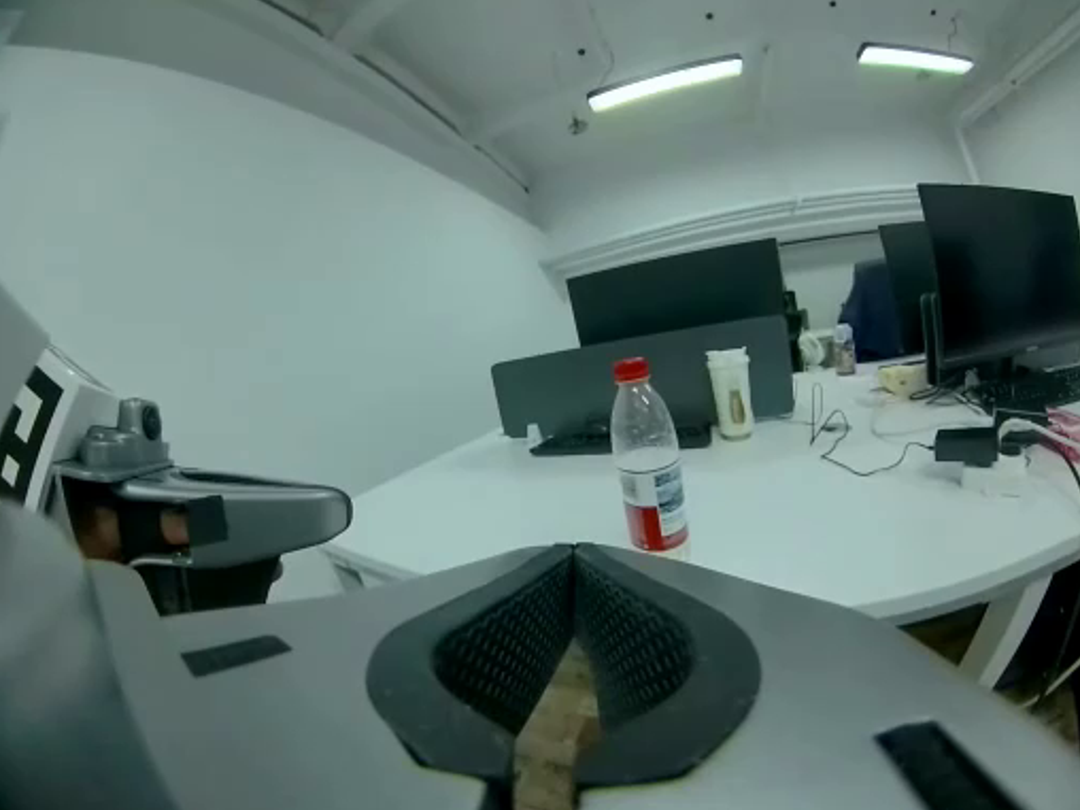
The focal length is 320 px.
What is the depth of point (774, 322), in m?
0.684
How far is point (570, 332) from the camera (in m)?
3.689
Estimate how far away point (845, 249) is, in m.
2.837
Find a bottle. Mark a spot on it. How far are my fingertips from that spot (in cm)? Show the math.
Where the fingertips would meet: at (564, 540), depth ≈ 10.7 cm
Bottle: at (649, 462), depth ≈ 29.2 cm
Ahead = object depth − fingertip depth = 29.2 − 10.7 = 18.5 cm
Right of the fingertips ≈ 6.7 cm
Down from the fingertips ≈ 1.6 cm
Straight-line distance = √(ahead² + right² + down²) = √(18.5² + 6.7² + 1.6²) = 19.7 cm
